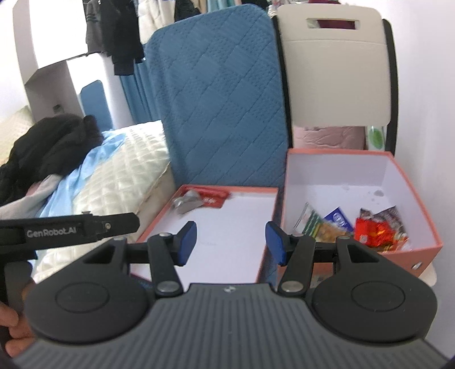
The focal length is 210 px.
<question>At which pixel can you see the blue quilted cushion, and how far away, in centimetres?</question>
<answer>x=224, y=108, 51 cm</answer>
